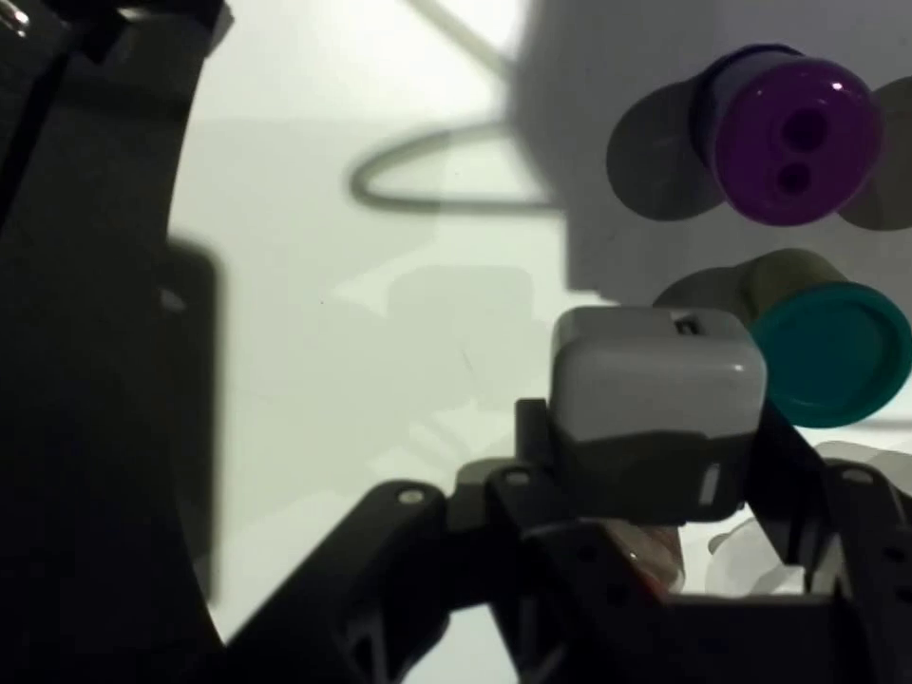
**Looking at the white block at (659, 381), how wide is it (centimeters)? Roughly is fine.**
Maybe 5 cm.

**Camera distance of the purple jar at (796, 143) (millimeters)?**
Somewhere near 185 mm.

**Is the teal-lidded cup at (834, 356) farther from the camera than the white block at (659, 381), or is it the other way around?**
The teal-lidded cup.

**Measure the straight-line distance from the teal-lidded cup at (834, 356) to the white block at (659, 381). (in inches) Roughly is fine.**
Best guess: 4 in.

